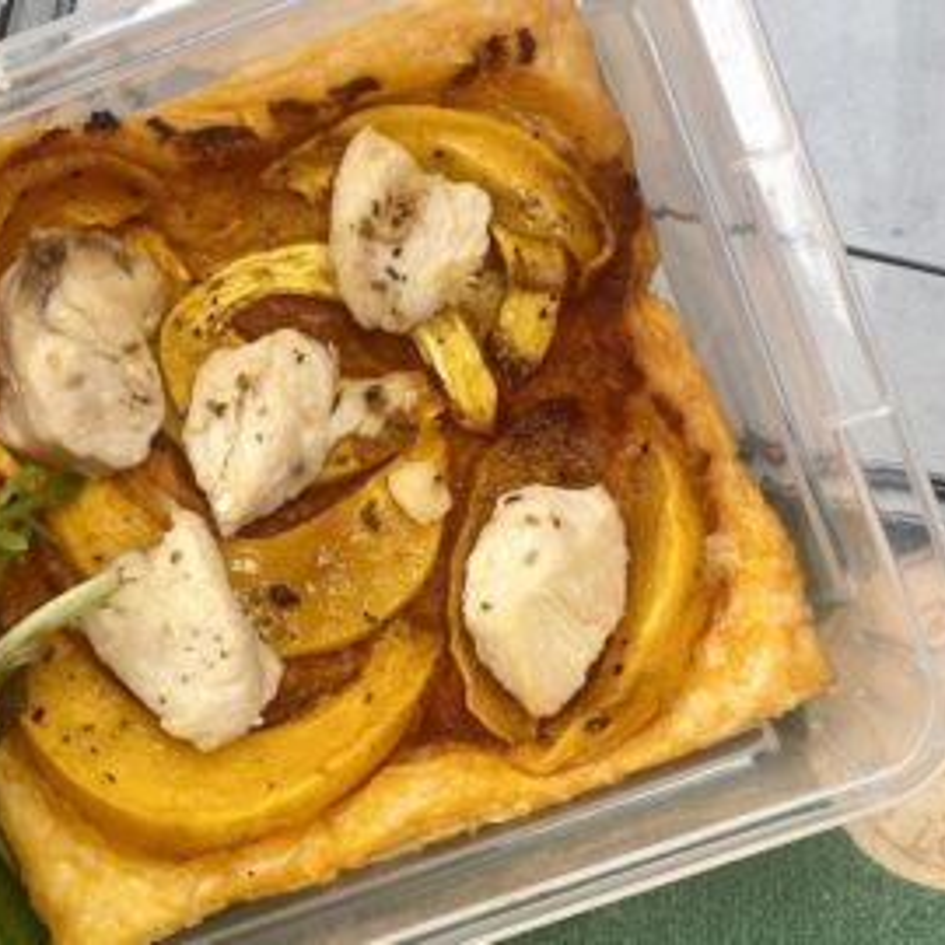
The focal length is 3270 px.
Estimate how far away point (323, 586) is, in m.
0.438
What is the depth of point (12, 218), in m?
0.444
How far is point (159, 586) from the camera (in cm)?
42.6
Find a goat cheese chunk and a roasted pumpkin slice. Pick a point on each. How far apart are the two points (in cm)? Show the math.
Goat cheese chunk: pixel (78, 351), depth ≈ 43.1 cm
Roasted pumpkin slice: pixel (229, 775), depth ≈ 43.0 cm
Gap across the image ≈ 5.9 cm
Depth gap = 43.1 − 43.0 = 0.1 cm
Total distance = √(gap across the image² + depth gap²) = √(5.9² + 0.1²) = 5.9 cm
